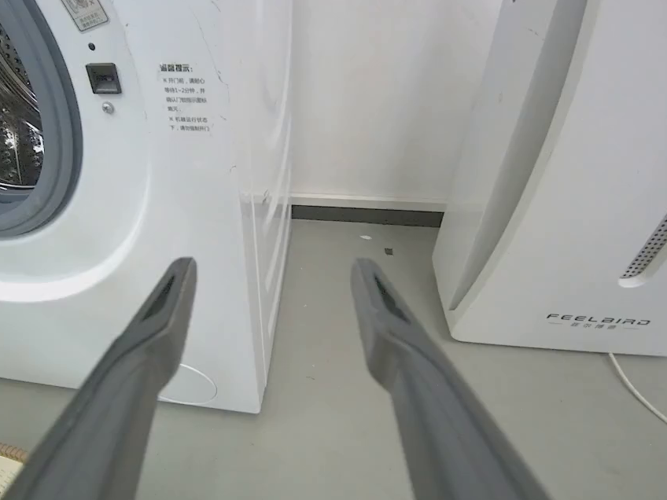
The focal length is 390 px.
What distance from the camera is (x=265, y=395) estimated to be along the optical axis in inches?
23.58

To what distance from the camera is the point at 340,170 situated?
0.888 metres

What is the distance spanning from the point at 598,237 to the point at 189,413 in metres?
0.596

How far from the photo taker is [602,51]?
0.385 metres

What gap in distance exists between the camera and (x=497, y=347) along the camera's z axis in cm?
71.1

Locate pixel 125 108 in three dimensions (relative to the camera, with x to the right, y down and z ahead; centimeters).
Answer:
(-15.9, -11.0, 27.6)

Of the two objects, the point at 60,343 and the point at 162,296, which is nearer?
the point at 162,296

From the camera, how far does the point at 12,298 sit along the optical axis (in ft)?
1.313

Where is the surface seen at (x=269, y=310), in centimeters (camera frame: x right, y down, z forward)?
(-9.5, 8.9, 57.1)

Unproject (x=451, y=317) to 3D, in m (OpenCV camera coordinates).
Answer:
(0.192, 0.112, 0.687)

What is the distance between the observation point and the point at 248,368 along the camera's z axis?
1.537ft

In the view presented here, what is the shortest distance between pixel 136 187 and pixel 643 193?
21.12 inches

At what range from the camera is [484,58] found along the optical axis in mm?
738

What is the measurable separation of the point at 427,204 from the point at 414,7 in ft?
1.315

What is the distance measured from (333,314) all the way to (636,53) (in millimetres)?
539

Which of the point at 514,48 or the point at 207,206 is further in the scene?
the point at 514,48

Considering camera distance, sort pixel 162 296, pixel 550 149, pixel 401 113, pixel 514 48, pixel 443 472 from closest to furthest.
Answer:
1. pixel 443 472
2. pixel 162 296
3. pixel 550 149
4. pixel 514 48
5. pixel 401 113

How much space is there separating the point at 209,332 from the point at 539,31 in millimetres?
475

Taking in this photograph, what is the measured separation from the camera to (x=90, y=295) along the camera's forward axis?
1.269 ft

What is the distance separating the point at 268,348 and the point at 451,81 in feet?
1.937

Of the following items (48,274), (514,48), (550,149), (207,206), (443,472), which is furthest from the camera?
(514,48)

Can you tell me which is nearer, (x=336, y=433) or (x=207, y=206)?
(x=207, y=206)

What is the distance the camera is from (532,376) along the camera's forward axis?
0.674m
